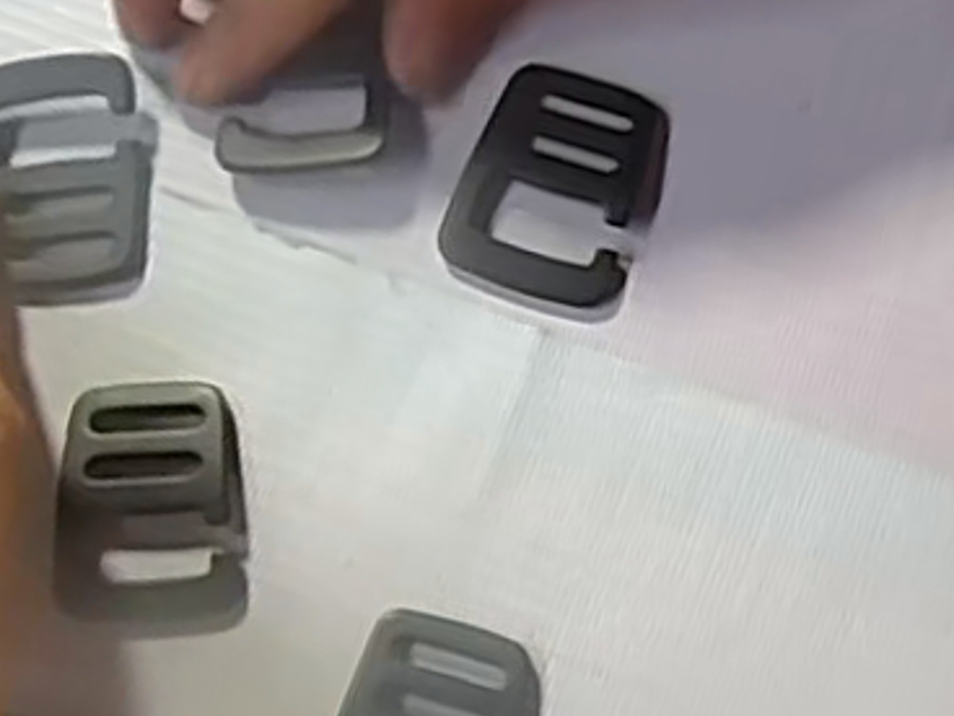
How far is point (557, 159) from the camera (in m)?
0.274
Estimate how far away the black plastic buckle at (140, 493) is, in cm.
26.8
